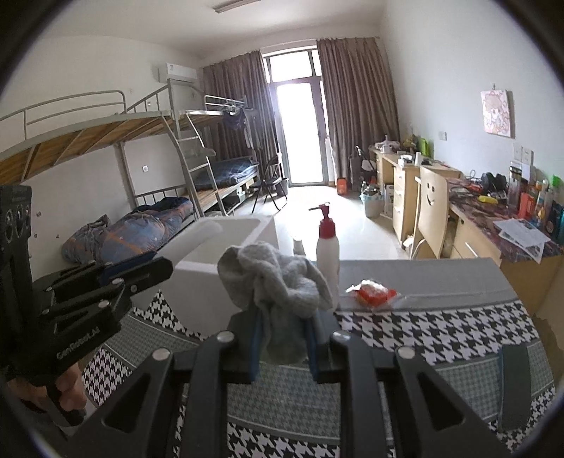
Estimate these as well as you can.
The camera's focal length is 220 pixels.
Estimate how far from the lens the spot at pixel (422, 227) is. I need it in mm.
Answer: 1126 mm
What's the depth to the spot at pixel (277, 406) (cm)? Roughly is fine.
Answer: 23 cm
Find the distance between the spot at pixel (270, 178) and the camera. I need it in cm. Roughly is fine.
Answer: 319 cm
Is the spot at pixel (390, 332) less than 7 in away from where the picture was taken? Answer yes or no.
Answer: No
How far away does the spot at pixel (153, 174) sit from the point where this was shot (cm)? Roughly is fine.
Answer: 252 cm
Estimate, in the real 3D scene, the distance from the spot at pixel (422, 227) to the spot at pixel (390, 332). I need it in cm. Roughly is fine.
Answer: 108 cm
